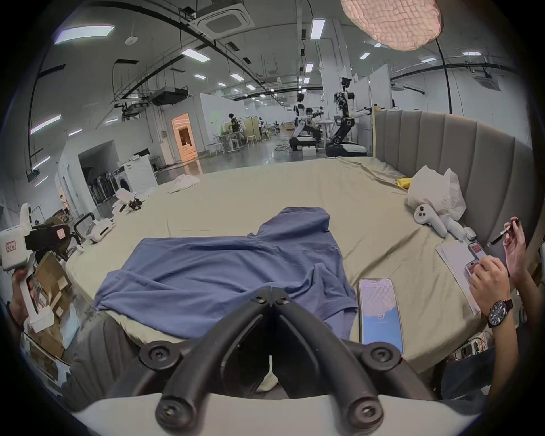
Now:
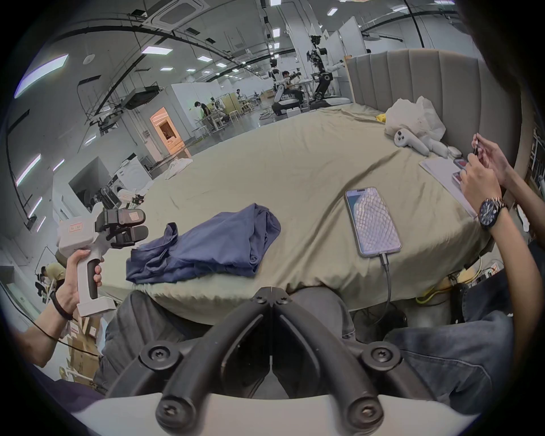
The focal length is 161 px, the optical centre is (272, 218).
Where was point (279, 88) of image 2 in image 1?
[300, 123]
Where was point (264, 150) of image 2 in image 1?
[276, 196]
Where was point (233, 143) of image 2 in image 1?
[245, 175]
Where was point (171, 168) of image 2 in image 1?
[176, 183]
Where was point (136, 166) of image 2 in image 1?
[145, 164]
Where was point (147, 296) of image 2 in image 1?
[121, 328]
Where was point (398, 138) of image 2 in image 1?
[419, 214]
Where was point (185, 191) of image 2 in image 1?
[183, 217]
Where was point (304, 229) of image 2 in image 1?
hidden
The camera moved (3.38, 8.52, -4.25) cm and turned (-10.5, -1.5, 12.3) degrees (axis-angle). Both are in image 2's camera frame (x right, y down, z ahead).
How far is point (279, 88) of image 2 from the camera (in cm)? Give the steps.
Same point in image 1: (300, 123)
Lens distortion: too large to triangulate
Depth ≈ 315.6 cm
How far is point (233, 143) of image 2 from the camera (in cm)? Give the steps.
Same point in image 1: (245, 175)
Lens distortion: too large to triangulate
Depth ≈ 92.0 cm
